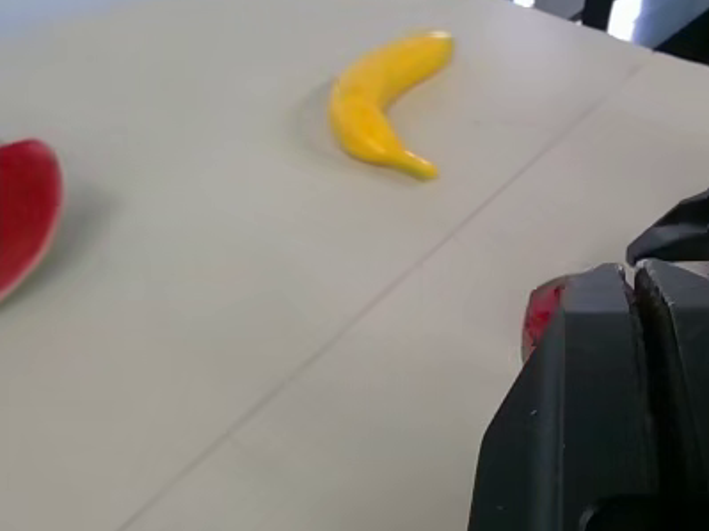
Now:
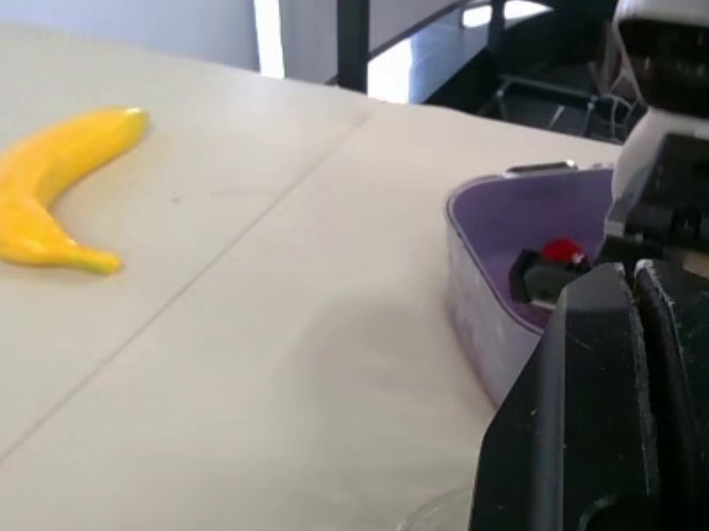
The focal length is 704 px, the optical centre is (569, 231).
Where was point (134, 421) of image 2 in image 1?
[451, 311]
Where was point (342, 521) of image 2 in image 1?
hidden
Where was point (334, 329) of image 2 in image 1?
hidden
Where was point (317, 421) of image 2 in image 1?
hidden
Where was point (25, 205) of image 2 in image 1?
[369, 111]
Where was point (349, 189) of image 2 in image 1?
[622, 135]
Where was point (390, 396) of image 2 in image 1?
hidden
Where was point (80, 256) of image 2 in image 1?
[408, 162]
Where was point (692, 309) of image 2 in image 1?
on the gripper
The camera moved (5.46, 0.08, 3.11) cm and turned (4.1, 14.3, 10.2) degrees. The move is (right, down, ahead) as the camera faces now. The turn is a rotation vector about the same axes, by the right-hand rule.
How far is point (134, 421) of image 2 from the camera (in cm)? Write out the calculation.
Match in image 1: (451, 311)
Lens distortion: too large to triangulate
Depth by eye ~ 30.9 cm
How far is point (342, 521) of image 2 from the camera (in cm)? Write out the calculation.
Match in image 1: hidden, so can't triangulate
Depth by eye ~ 28.2 cm
